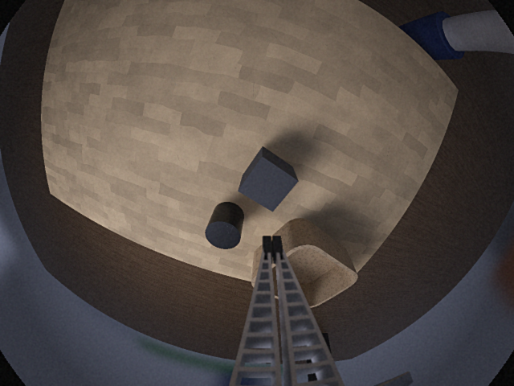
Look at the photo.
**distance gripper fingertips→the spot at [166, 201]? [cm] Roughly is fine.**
23 centimetres

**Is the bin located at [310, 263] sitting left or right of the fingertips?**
right

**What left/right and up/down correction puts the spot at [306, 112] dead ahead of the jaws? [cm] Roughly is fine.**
right by 5 centimetres, up by 8 centimetres

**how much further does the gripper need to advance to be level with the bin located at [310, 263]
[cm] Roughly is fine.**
14 centimetres

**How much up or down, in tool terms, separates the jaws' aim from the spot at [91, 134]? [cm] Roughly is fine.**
up by 7 centimetres

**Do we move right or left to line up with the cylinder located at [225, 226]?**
left

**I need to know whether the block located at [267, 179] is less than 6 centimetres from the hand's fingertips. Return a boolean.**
false

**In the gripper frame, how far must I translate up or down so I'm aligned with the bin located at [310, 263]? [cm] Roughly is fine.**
down by 18 centimetres

